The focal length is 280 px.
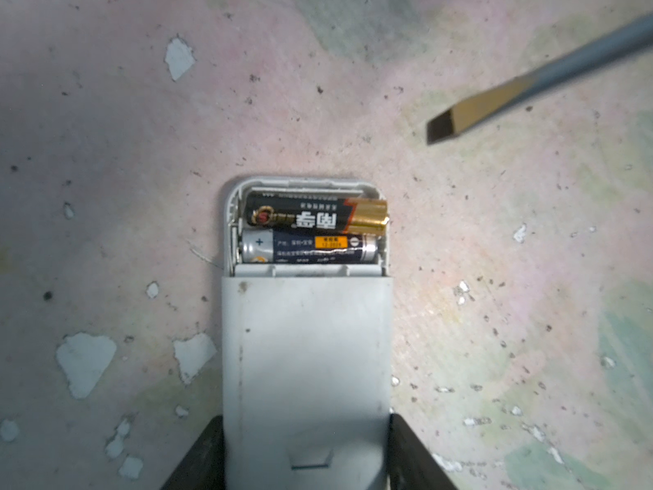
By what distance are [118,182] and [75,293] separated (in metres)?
0.037

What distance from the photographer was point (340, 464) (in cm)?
8.2

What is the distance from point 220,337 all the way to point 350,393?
0.047 meters

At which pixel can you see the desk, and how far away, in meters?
(48, 168), 0.085 meters

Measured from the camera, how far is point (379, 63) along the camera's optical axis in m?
0.107

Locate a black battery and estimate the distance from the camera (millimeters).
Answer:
(305, 218), 87 millimeters

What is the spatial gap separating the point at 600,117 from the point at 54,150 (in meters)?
0.199

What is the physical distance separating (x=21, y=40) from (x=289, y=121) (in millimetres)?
87

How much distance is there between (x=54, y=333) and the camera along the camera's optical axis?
8.2 centimetres

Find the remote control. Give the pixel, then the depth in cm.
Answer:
(305, 339), 8.2 cm

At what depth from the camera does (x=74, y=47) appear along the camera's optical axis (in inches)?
3.46

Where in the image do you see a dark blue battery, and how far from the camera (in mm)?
[309,250], 87 mm

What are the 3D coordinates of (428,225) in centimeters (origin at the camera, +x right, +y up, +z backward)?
(3.8, 0.6, -10.8)

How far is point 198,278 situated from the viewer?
91 millimetres

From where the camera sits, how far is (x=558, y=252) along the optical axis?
4.60 inches

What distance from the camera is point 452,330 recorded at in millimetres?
108

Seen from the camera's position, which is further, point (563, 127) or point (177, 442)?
point (563, 127)

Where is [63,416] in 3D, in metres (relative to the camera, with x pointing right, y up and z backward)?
(-0.088, -0.053, -0.081)

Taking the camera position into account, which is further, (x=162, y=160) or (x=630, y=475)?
(x=630, y=475)

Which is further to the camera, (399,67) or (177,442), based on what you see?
(399,67)

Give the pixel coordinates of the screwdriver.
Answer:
[561, 69]

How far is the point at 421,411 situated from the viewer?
104mm
